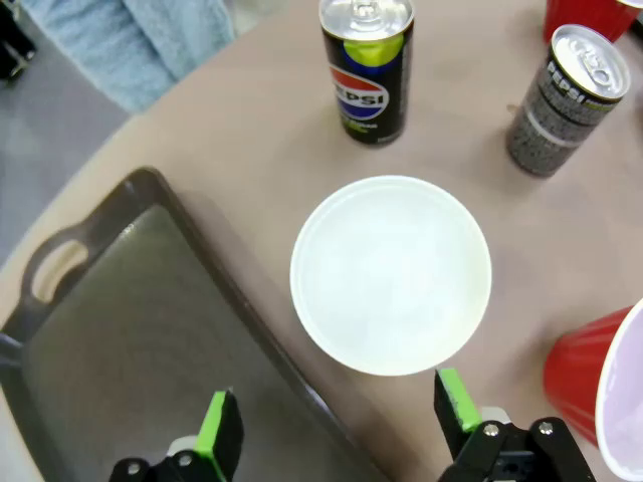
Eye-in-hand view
From where this photo was taken, how far away is the spot at pixel (129, 367)? In centimeters, please. Roughly is fine. Digits only. -> 25
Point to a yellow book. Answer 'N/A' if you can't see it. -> N/A
